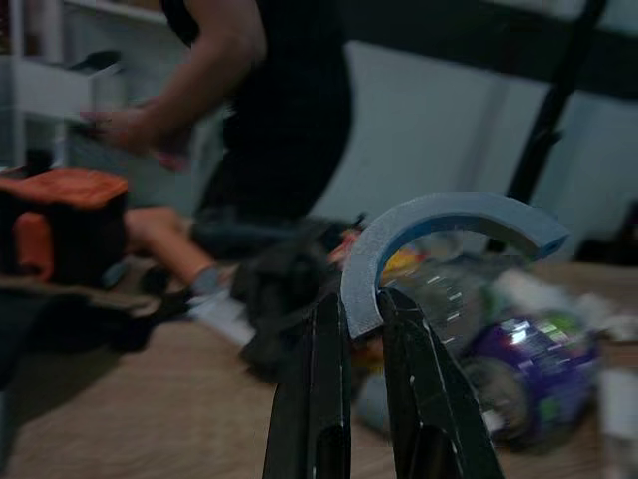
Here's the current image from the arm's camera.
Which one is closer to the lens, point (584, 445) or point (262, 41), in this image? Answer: point (584, 445)
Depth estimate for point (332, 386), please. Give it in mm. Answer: 72
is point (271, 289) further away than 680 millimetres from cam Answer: No.
